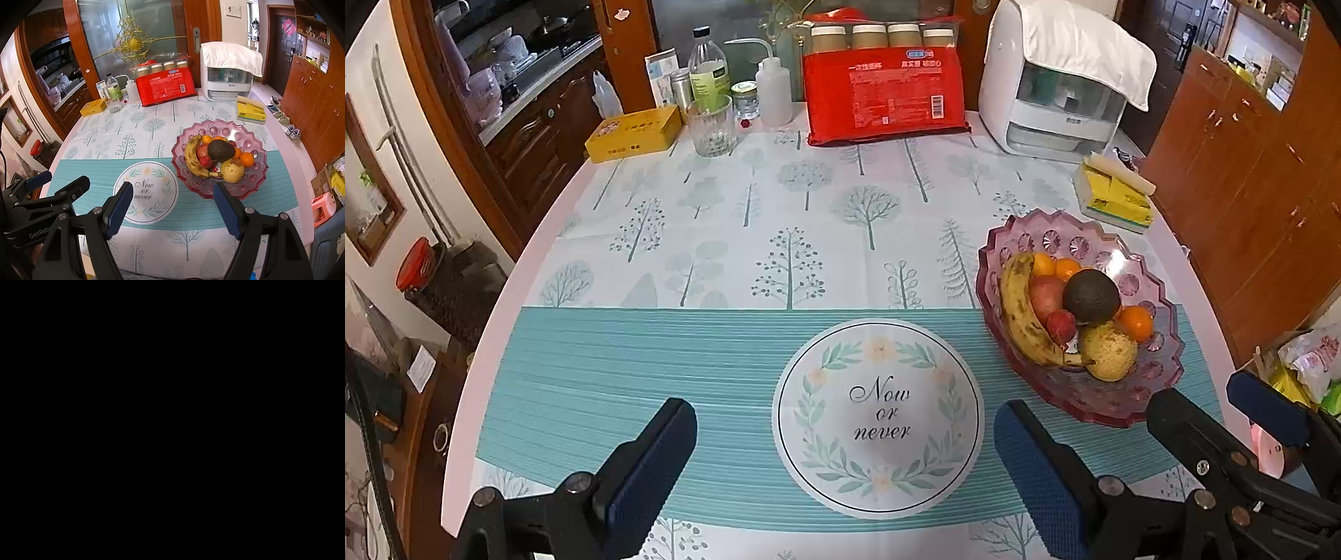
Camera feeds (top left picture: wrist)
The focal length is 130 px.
Estimate how far from the lens the avocado at (221, 149) is.
(a) 313 mm
(b) 522 mm
a
Determine whether the pink fruit bowl at (254, 189) is positioned farther from the camera than the spot at (181, 199).
(a) Yes
(b) No
b
Work out how far the spot at (144, 73) is from the camera's viewpoint.
(a) 278 mm
(b) 551 mm
(c) 197 mm
(d) 391 mm
b
Can you tell me which is farther away, the spot at (83, 157) or the spot at (144, 206)?
(a) the spot at (83, 157)
(b) the spot at (144, 206)
a
